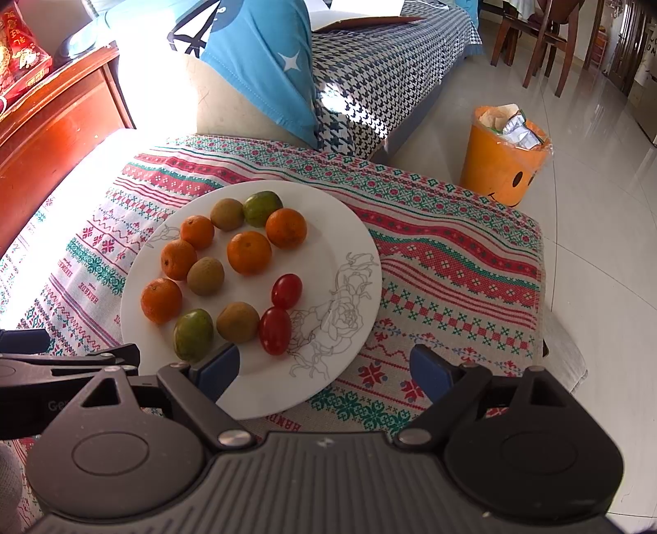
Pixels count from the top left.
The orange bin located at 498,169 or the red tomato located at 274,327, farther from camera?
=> orange bin
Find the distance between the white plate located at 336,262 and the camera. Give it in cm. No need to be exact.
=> 22
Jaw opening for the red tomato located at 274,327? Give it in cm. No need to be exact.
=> 2
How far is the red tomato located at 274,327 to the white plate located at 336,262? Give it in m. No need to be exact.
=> 0.07
